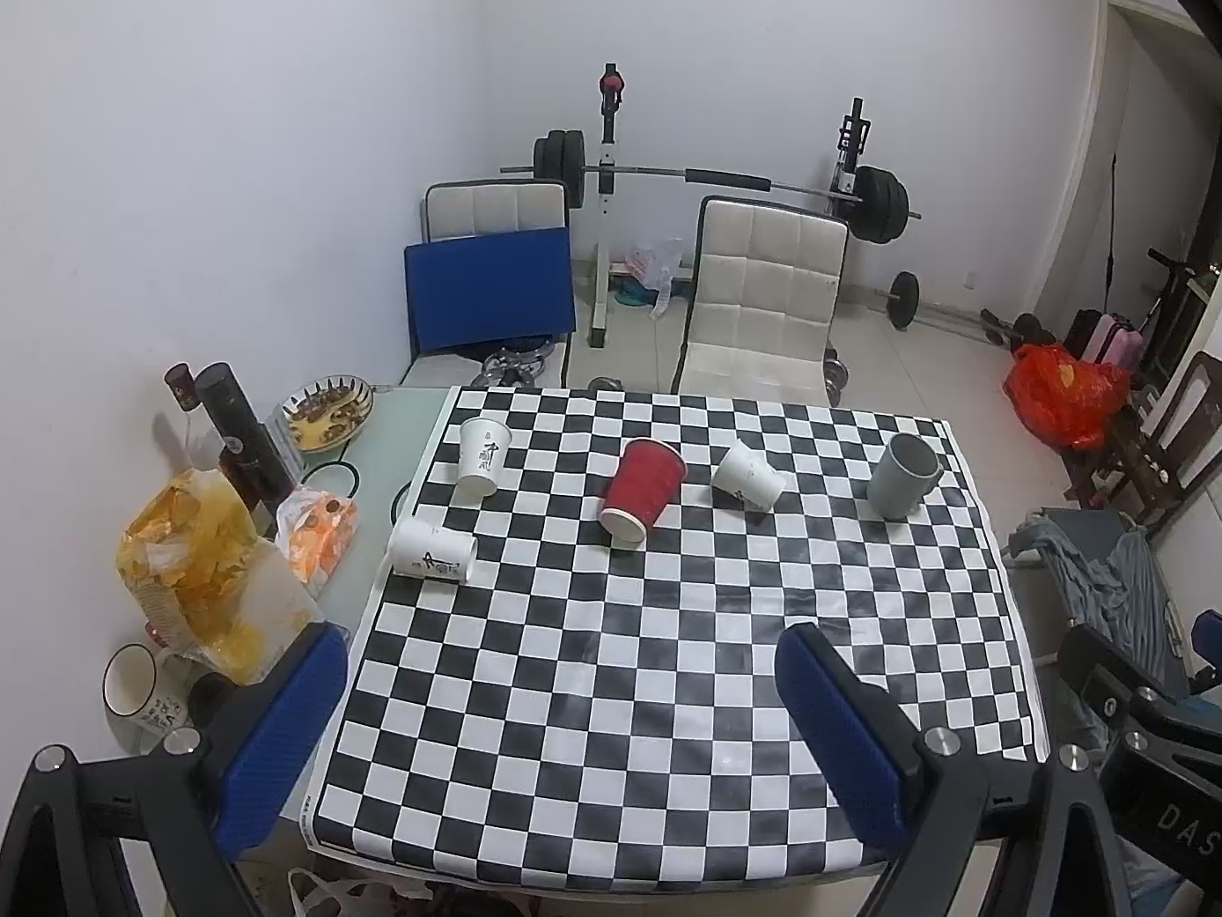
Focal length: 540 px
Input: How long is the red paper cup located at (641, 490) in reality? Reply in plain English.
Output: I make the red paper cup located at (641, 490) about 14.3 cm.
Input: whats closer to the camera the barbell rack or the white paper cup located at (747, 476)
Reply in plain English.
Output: The white paper cup is nearer the lens.
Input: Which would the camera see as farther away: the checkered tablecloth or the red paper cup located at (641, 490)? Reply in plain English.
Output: Probably the red paper cup.
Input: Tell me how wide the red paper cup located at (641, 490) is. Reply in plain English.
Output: Approximately 7.6 cm.
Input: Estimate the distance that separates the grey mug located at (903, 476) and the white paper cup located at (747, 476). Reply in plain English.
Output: Approximately 22.7 cm.
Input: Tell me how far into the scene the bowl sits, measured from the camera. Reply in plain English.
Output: The depth is 83.8 cm.
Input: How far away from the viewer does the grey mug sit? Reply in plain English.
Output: Around 62.0 cm.
